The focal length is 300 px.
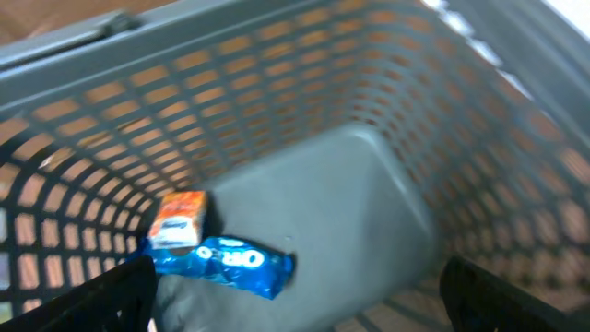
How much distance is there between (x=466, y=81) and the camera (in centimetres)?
25.5

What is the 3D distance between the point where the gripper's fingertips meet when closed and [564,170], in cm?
21.7

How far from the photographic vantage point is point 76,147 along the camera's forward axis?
0.264 meters

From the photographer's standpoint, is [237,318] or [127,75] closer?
[127,75]

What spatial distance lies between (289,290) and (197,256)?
0.120 metres

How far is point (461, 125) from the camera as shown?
0.282m

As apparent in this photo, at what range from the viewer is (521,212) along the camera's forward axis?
25.2 centimetres

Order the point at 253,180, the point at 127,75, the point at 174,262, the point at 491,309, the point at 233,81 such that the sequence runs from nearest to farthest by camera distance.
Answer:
the point at 491,309 → the point at 127,75 → the point at 233,81 → the point at 174,262 → the point at 253,180

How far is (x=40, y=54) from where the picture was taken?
19.9 cm

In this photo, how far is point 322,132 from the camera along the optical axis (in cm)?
44.4

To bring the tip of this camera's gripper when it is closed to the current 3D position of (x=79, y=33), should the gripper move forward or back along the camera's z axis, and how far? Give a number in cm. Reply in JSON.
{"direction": "forward", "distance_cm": 10.7}

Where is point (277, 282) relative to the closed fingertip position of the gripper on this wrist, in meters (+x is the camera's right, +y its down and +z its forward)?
(-0.023, 0.102, 0.255)

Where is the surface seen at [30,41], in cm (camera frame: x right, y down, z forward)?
(-18.3, -8.7, 20.4)

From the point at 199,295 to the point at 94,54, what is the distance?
0.292 m

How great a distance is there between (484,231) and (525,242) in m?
0.047

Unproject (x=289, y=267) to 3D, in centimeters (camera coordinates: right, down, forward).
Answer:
(-0.9, 12.5, 37.1)

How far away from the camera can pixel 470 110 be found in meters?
0.264

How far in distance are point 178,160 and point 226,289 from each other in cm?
17.1

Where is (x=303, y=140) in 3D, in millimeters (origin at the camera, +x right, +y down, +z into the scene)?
(10, -39, 444)

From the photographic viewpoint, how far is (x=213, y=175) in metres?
0.416

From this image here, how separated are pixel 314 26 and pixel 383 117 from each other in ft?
0.586

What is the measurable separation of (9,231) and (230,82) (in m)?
0.210

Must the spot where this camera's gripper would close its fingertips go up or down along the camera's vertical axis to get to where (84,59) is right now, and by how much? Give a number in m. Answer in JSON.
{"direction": "up", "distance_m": 0.109}

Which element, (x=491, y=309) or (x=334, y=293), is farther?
(x=334, y=293)

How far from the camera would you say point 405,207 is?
0.412 meters

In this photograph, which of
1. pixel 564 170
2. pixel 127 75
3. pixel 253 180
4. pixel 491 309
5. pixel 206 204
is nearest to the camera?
pixel 491 309
